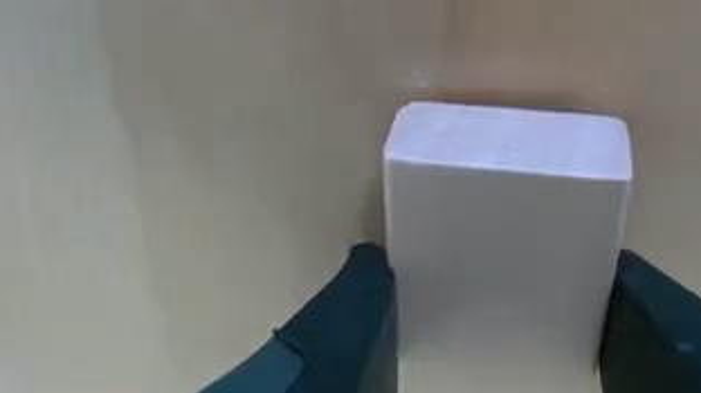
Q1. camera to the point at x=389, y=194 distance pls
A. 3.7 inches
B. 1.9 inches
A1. A

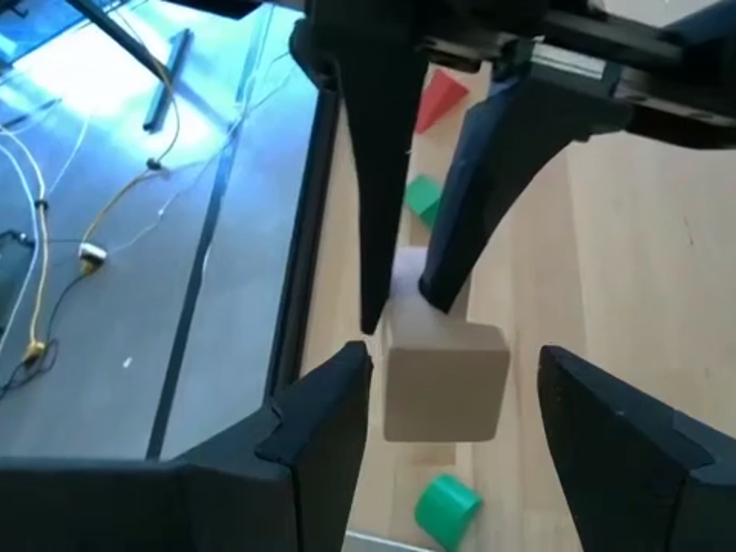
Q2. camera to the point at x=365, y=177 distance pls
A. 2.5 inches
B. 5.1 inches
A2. B

